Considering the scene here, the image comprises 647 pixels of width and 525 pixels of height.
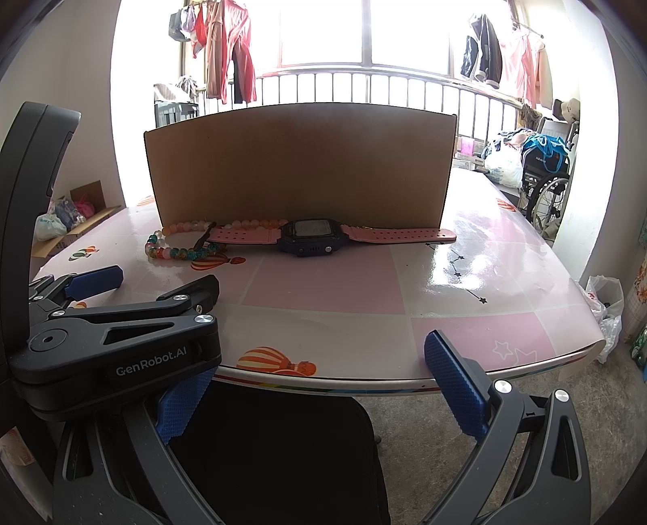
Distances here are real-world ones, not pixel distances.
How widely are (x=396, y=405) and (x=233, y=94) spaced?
2128 millimetres

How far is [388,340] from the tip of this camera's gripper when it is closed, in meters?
0.048

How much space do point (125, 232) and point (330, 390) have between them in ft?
1.234

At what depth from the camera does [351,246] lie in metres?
0.248

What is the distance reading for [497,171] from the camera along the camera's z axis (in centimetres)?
79.5

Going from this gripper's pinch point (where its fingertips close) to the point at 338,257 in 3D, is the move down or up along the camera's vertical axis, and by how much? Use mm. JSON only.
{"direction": "up", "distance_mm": 47}

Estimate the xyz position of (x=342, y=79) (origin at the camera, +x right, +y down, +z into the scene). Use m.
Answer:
(0.173, -1.525, 1.578)

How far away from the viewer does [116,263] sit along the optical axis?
225mm

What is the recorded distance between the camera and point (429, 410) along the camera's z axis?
1.822 ft

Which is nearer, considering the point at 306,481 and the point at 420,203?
the point at 306,481

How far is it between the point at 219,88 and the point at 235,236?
5.096 feet

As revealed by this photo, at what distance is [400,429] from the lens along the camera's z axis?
0.519 meters

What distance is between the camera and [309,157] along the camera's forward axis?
0.227 meters

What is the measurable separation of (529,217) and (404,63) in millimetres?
1622

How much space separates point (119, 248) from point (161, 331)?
0.919 ft

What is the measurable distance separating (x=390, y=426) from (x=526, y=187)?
1.497 meters

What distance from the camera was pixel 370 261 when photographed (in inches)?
8.91

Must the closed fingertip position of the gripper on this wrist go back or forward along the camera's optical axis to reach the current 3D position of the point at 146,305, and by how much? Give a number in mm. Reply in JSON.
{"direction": "back", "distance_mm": 31}

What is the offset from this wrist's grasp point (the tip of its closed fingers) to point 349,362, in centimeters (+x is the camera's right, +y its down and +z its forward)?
(1.5, 1.8, 0.9)

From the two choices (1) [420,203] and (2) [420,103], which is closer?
(1) [420,203]

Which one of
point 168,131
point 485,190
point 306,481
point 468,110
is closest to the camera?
point 306,481

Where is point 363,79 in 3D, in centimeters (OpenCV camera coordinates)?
(33.8, -152.2, 156.4)

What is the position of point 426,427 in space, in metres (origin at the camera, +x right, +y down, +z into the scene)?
(0.274, 0.413, 0.514)

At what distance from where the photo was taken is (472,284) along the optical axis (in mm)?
192

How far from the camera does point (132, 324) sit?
0.261ft

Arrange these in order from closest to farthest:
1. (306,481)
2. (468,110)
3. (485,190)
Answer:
1. (306,481)
2. (485,190)
3. (468,110)
